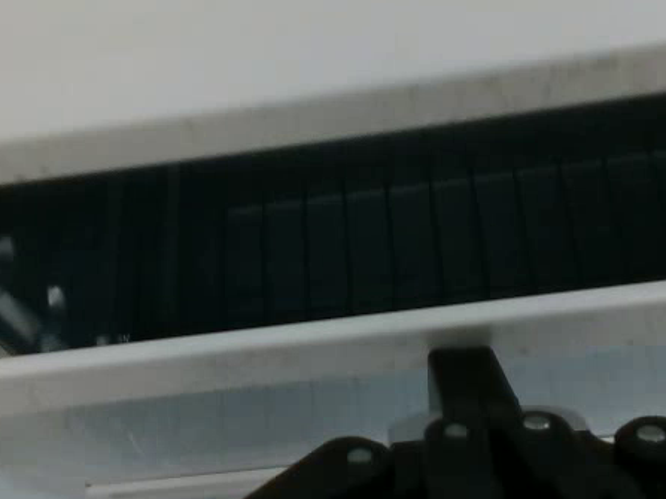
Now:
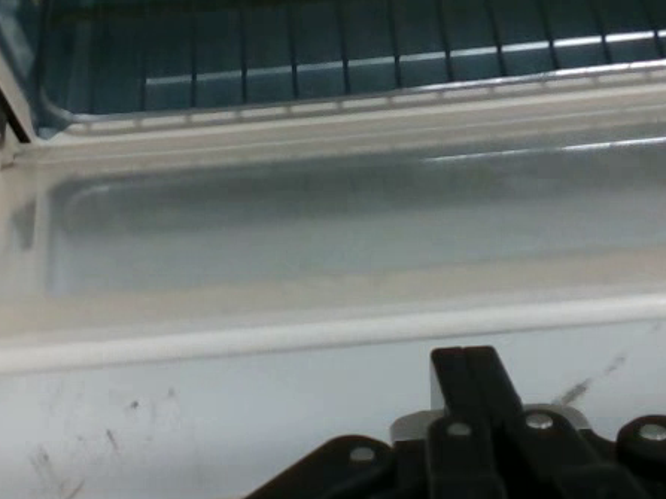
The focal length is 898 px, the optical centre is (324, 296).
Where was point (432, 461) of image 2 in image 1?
on the gripper
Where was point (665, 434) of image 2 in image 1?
on the gripper
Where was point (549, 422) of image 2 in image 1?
on the gripper
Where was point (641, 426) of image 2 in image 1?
on the gripper
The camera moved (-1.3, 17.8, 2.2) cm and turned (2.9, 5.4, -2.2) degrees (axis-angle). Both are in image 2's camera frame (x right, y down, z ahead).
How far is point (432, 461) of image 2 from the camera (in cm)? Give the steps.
Match in image 1: it moves with the camera, so can't triangulate
Estimated depth ≈ 13.4 cm
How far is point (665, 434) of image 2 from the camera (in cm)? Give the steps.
Match in image 1: it moves with the camera, so can't triangulate
Estimated depth ≈ 14.5 cm
